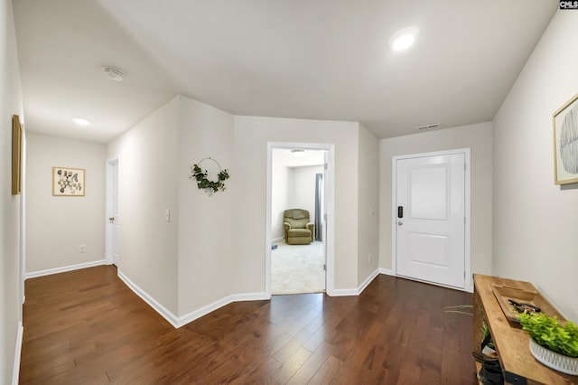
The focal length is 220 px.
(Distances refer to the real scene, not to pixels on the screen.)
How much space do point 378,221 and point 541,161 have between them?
251cm

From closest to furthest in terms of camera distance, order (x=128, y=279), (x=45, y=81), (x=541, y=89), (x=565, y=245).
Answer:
1. (x=565, y=245)
2. (x=541, y=89)
3. (x=45, y=81)
4. (x=128, y=279)

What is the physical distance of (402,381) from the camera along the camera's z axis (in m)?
1.59

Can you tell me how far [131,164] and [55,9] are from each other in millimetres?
2304

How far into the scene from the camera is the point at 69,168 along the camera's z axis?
403 cm

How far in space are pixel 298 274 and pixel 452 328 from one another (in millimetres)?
2167

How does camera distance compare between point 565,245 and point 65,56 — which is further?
point 65,56

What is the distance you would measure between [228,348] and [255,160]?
2.03 m

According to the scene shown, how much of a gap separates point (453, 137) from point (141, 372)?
14.7 ft

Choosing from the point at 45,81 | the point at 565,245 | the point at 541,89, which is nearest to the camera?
the point at 565,245

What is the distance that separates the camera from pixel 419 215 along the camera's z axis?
3512 mm

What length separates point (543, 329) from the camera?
0.90 m

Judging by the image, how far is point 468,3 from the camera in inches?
46.2

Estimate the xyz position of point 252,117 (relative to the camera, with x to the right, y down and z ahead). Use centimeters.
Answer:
(-48, -99, 285)

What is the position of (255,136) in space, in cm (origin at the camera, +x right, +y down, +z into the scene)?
(-44, -73, 286)

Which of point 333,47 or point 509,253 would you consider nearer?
point 333,47

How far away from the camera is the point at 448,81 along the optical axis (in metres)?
1.97

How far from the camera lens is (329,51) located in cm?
156

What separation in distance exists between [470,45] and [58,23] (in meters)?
2.68

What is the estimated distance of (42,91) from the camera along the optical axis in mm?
2270

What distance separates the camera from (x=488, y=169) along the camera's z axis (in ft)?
9.89

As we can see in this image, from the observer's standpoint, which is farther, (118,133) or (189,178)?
(118,133)

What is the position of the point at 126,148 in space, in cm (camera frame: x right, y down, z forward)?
(-255, -69, 343)
